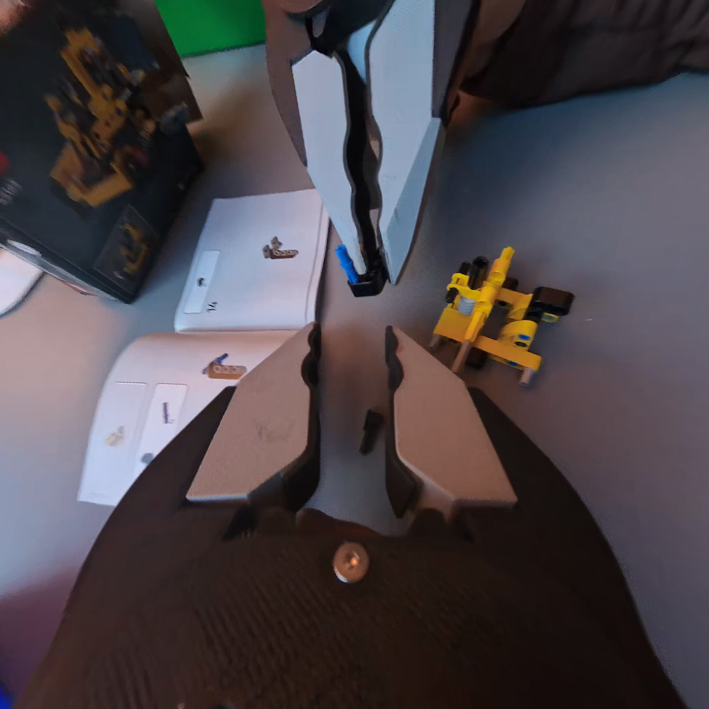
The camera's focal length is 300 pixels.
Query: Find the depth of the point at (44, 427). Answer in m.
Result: Around 0.202m.
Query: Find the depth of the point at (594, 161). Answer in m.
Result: Around 0.194m.
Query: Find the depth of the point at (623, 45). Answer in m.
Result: Around 0.184m.
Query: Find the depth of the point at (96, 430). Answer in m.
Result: Around 0.152m.
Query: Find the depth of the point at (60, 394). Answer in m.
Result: Around 0.209m.
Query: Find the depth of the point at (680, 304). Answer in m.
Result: Around 0.154m.
